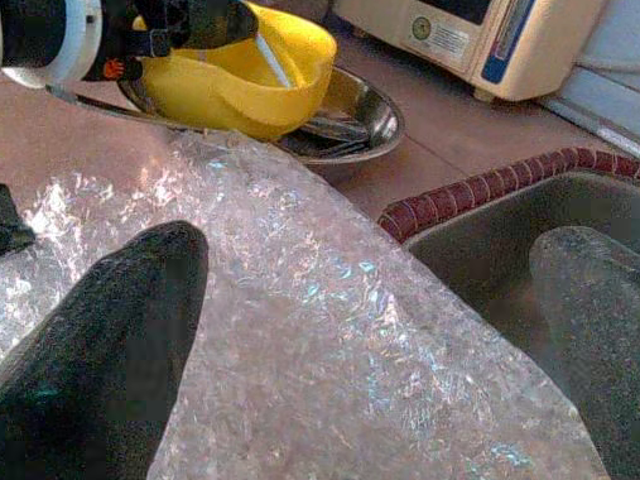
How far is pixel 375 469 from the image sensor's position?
0.413 ft

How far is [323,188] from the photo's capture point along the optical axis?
19.6cm

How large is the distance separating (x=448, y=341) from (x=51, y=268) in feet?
0.417

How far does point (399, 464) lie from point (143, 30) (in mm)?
194

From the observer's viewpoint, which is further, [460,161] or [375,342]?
[460,161]

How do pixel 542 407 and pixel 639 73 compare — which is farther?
pixel 639 73

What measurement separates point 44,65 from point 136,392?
0.572 feet

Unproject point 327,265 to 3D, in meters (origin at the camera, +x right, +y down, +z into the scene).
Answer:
(0.002, 0.008, 0.173)

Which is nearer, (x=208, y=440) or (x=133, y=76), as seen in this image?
(x=208, y=440)

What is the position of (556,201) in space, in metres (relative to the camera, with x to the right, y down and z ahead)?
(0.185, -0.031, 0.393)

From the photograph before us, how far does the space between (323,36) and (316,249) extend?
0.166 metres

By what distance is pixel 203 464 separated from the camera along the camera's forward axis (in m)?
0.123

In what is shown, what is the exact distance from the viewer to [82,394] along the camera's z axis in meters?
0.060

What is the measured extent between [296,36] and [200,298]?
24.1 cm

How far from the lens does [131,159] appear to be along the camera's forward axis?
245 mm

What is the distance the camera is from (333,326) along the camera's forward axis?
6.12 inches

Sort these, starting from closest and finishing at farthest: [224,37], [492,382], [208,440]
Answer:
1. [208,440]
2. [492,382]
3. [224,37]

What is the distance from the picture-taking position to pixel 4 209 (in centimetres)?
19.7

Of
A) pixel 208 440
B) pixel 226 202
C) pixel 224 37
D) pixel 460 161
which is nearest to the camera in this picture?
pixel 208 440

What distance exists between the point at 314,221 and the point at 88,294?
122 mm

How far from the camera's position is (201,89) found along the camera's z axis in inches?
8.98

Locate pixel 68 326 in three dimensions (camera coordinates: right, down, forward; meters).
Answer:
(-0.032, 0.011, 0.065)

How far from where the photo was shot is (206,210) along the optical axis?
188mm
